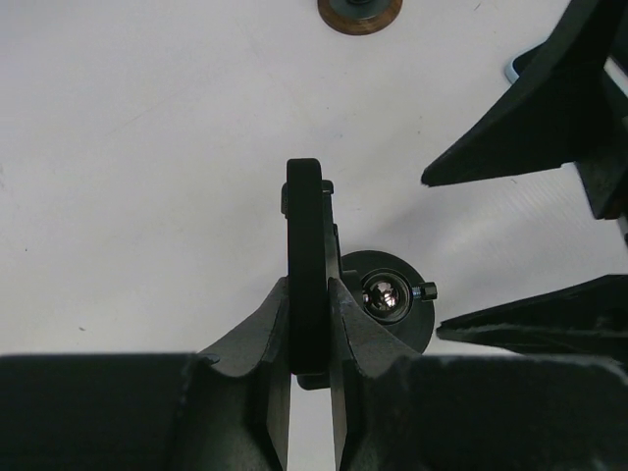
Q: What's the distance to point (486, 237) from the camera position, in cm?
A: 35.5 cm.
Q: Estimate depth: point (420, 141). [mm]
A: 381 mm.
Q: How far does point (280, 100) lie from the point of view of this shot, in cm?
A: 40.4 cm.
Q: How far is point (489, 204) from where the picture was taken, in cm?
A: 36.1 cm.
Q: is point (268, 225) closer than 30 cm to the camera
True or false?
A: False.
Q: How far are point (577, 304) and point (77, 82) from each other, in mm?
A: 511 mm.
